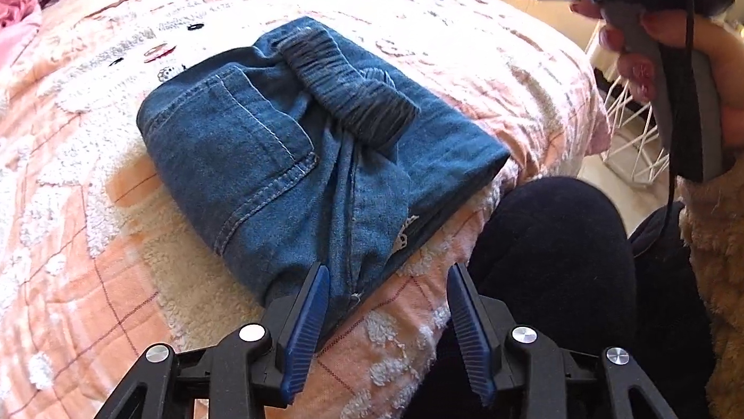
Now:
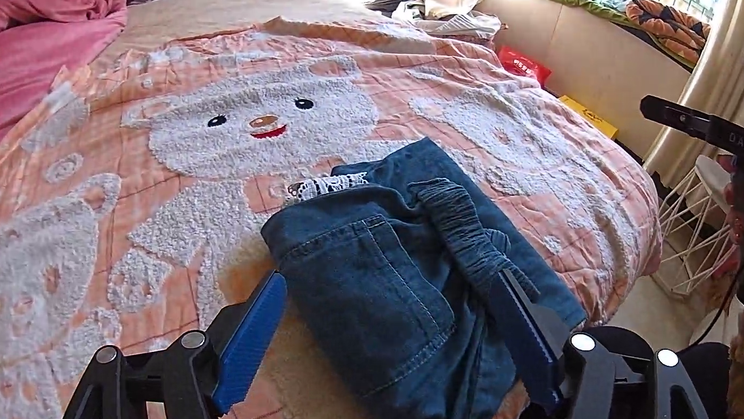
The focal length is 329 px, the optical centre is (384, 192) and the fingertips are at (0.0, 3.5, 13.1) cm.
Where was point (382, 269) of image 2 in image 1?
[229, 109]
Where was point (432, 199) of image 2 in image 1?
[287, 42]
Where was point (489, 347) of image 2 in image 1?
[366, 177]
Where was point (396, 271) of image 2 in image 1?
[244, 107]
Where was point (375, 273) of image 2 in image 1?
[222, 114]
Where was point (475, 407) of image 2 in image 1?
[355, 247]
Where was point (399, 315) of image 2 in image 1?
[243, 145]
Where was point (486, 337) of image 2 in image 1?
[361, 167]
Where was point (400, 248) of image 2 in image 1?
[251, 88]
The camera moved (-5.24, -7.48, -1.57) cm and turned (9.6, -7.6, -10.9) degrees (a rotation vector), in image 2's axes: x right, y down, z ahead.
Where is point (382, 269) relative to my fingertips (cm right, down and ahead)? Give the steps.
Match in image 1: (229, 109)
Lens distortion: too large to triangulate
Depth by eye: about 19.0 cm
Right of the camera = (x - centre x) * depth / focal length = (382 - 384) * 19.0 / 329 = -0.1 cm
Down from the camera = (y - centre y) * depth / focal length = (269 - 192) * 19.0 / 329 = 4.4 cm
From the fingertips = (right, down, depth) - fingertips = (-0.1, 4.4, 19.0) - (0.0, 3.5, 13.1) = (-0.1, 0.9, 5.9) cm
If I closed now, would that point be between the fingertips? no
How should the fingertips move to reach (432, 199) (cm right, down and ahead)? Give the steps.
Match in image 1: (287, 42)
Lens distortion: too large to triangulate
Depth by eye: about 22.1 cm
Right of the camera = (x - centre x) * depth / focal length = (432 - 384) * 22.1 / 329 = 3.2 cm
Down from the camera = (y - centre y) * depth / focal length = (199 - 192) * 22.1 / 329 = 0.5 cm
From the fingertips = (right, down, depth) - fingertips = (3.2, 0.5, 22.1) - (0.0, 3.5, 13.1) = (3.2, -3.0, 9.0) cm
If I closed now, would that point be between the fingertips? no
